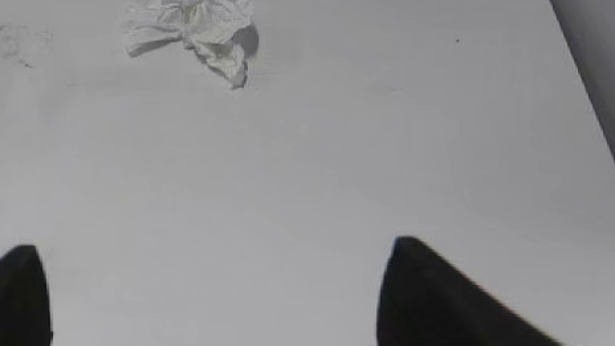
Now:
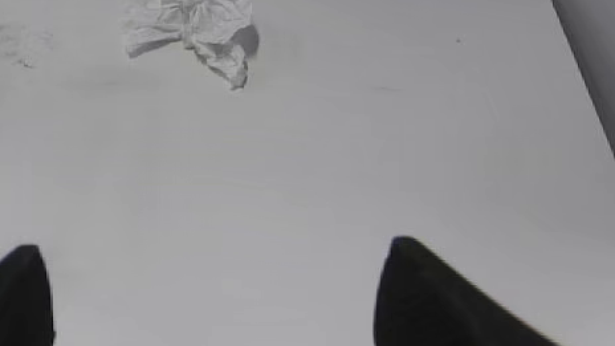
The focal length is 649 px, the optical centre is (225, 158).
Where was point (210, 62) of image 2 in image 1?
[209, 62]
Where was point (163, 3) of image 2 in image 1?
[163, 3]
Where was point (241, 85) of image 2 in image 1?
[241, 85]
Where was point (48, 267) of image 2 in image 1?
[45, 267]
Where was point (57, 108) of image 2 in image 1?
[58, 107]
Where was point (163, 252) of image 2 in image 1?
[163, 251]
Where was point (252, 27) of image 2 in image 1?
[252, 27]
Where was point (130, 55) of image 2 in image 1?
[130, 54]
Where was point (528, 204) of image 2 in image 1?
[526, 204]
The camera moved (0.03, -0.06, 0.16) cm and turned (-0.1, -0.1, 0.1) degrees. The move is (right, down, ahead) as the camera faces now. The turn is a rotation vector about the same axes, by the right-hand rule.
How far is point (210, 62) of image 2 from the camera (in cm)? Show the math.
In image 1: (209, 62)
Lens distortion: small
Without the rotation = (209, 62) rotated by (0.1, 0.1, -0.1) degrees = (210, 61)
Parallax in y = 61 - 62 = -1 px, too small to triangulate
Estimated depth ~ 45.4 cm
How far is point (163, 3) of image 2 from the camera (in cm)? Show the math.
In image 1: (163, 3)
Lens distortion: small
Without the rotation = (163, 3) rotated by (0.1, 0.1, -0.1) degrees = (164, 2)
Parallax in x = 164 - 163 = 1 px, too small to triangulate
Estimated depth ~ 49.0 cm
